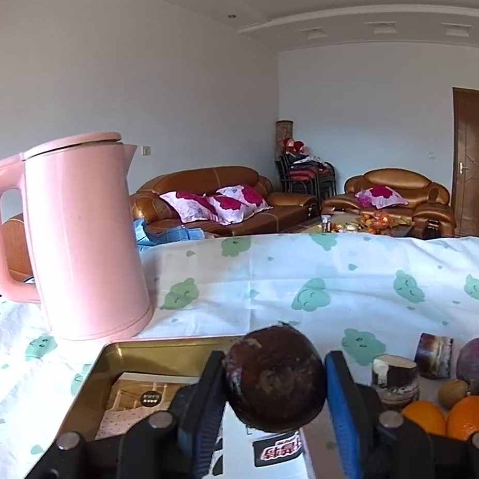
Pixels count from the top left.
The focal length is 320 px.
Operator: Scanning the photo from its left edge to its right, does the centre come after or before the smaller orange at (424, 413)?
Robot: Before.
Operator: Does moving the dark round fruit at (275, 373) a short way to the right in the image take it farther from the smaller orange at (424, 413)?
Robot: No.
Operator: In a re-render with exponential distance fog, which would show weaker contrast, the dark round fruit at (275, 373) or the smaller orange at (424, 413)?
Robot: The smaller orange.
